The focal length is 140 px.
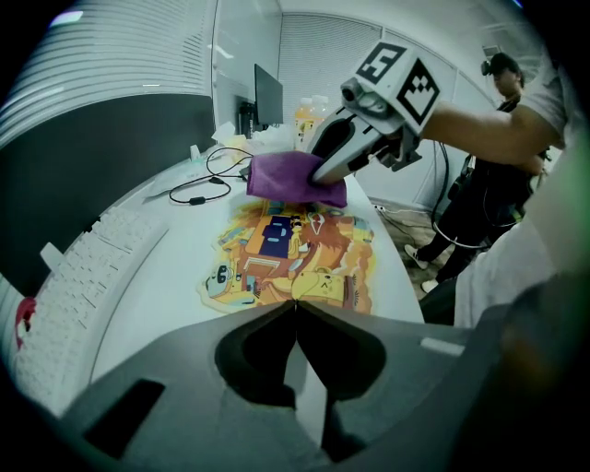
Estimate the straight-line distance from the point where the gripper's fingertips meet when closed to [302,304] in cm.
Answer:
0.8

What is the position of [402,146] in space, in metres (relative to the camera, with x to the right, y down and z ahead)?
(0.116, -0.095, 0.113)

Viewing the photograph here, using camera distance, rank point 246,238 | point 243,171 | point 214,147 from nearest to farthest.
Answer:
point 246,238 → point 243,171 → point 214,147

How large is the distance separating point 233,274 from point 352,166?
0.583 ft

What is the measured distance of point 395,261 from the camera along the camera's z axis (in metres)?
0.153

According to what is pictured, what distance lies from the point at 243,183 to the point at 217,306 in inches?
9.90

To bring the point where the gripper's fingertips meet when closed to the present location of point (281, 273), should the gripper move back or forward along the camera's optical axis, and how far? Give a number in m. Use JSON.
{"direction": "forward", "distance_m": 0.024}

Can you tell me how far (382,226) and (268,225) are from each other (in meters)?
0.180

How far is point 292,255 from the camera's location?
15.0 centimetres

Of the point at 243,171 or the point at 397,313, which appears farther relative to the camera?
the point at 243,171

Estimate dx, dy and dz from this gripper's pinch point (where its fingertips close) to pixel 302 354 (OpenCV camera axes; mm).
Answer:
(-1, 44, -19)

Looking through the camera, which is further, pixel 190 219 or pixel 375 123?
pixel 190 219

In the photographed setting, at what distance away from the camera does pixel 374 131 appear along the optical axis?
0.376ft

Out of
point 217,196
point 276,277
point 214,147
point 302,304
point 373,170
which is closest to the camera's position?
point 302,304

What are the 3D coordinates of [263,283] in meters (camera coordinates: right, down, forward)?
(-0.029, 0.046, 0.124)

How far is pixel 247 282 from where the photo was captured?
0.123m

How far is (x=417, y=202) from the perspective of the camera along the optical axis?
179.7cm

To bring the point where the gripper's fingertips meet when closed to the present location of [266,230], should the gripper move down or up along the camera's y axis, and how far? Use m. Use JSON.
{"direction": "up", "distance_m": 0.058}

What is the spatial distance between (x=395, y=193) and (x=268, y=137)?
2.116 metres

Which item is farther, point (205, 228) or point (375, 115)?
point (205, 228)

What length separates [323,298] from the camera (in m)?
0.117

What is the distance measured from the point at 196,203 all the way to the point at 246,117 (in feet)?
1.870

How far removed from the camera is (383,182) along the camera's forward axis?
1719 millimetres

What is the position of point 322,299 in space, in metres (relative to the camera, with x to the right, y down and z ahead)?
(0.025, 0.059, 0.116)

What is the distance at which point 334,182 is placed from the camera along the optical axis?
0.183 metres

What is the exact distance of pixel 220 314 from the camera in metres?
0.099

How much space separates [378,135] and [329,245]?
13.4cm
